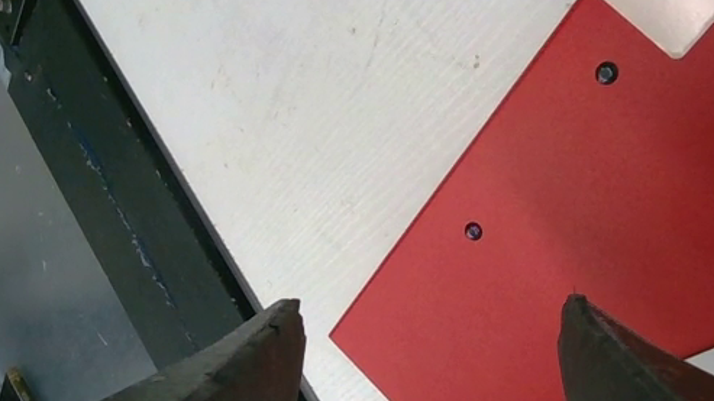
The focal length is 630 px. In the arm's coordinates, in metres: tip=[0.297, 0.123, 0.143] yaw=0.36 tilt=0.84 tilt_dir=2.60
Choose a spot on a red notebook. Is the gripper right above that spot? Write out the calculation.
Red notebook: pixel (708, 190)
Where the gripper would land: (600, 225)
Error right in the image ≈ 0.037 m
Error up in the image ≈ 0.017 m
Image right, in the arm's axes = (cos(yaw), sin(yaw)) = (cos(0.36), sin(0.36)) = (0.936, 0.352)
Image up, in the arm's axes = (-sin(yaw), cos(yaw)) = (-0.352, 0.936)
Move = error right * image right + error up * image up = 0.037 * (0.936, 0.352) + 0.017 * (-0.352, 0.936) = (0.029, 0.029) m
Goal = tip + move = (0.297, 0.123) + (0.029, 0.029) = (0.326, 0.152) m
Length of the move = sqrt(0.029^2 + 0.029^2) = 0.041 m
Lined up (within 0.02 m)? 0.041 >= 0.02, so no
